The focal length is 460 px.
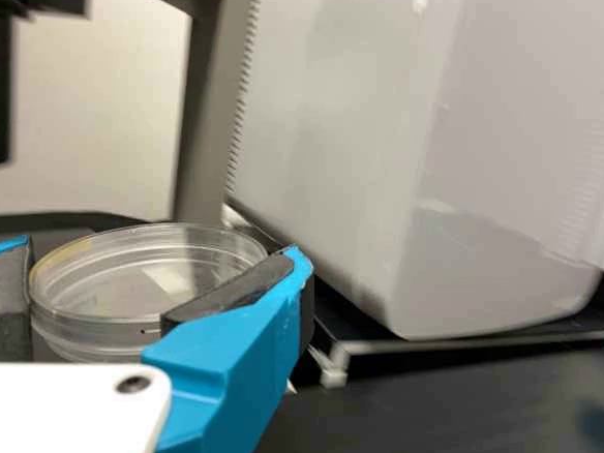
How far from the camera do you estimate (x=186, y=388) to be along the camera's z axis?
7.9cm

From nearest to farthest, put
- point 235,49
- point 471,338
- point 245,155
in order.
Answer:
1. point 235,49
2. point 471,338
3. point 245,155

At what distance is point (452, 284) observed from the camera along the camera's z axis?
1.038ft

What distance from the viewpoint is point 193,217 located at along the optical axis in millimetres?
292

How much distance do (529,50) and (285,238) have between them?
22.0 cm

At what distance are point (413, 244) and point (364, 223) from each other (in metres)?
0.035

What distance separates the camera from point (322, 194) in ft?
1.126

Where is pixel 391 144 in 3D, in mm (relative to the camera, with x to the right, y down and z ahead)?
(54, -50, 284)

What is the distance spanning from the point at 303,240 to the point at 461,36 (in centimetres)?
18.2

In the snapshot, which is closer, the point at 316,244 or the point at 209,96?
the point at 209,96

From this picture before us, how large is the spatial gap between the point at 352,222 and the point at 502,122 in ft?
0.368

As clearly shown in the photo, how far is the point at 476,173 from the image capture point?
29.6 cm

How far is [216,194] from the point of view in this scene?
0.292 m

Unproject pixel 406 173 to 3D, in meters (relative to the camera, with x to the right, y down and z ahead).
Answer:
(0.062, -0.032, 0.278)

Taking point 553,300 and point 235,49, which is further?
point 553,300

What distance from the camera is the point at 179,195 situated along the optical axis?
11.71 inches

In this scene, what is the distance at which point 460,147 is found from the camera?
28.2 cm

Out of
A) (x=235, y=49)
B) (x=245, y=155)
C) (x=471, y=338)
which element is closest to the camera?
(x=235, y=49)

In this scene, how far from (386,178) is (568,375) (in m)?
0.181

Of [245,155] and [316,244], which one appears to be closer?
[316,244]

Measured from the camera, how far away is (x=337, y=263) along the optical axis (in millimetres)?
333

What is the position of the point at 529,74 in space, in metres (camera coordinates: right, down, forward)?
(0.140, -0.093, 0.290)

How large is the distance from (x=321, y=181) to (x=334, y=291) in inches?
3.40
